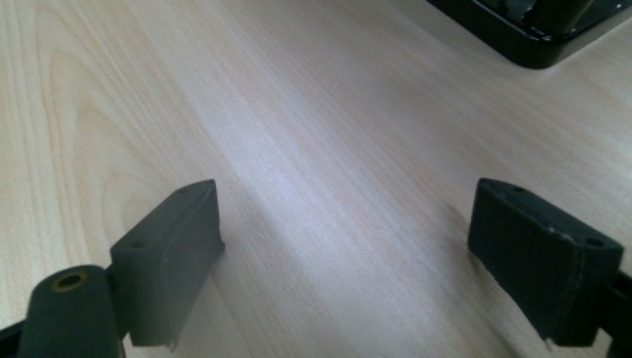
Seen from the camera, of the surface at x=553, y=200 and the surface at x=237, y=21 the further one is the surface at x=237, y=21.
The surface at x=359, y=199 sits deeper in the scene than the surface at x=489, y=227, by 3 centimeters.
The Euclidean distance from the surface at x=359, y=199 to the surface at x=482, y=214 measures 4 centimeters.
As the crow flies, the surface at x=237, y=21 to the surface at x=416, y=155 is 11 centimeters.
